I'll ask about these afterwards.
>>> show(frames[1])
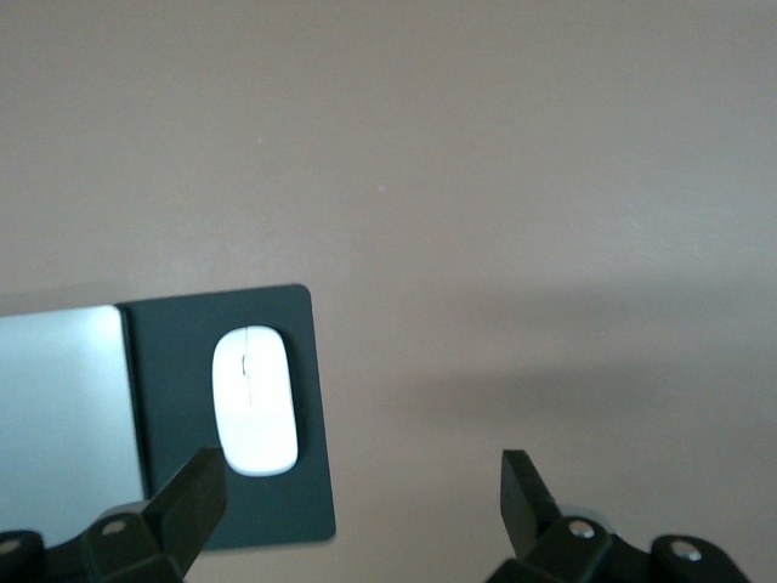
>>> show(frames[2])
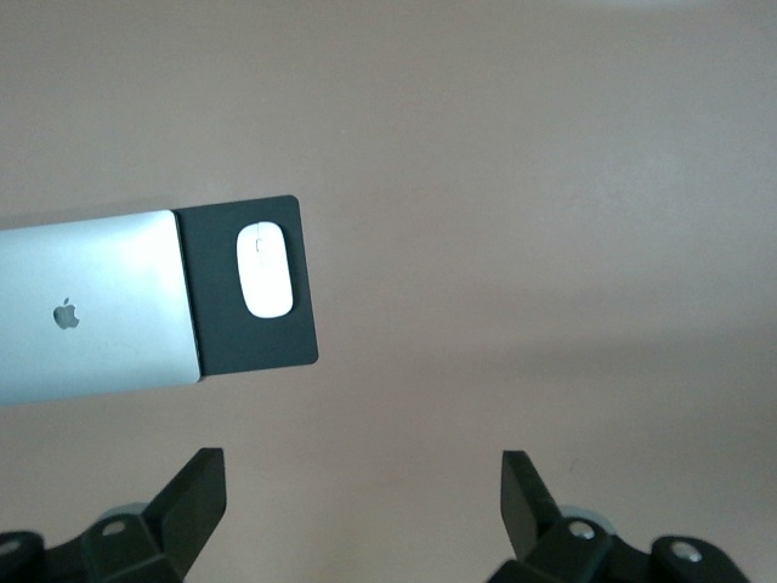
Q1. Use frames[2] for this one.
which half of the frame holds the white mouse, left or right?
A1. Left

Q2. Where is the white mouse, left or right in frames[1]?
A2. Left

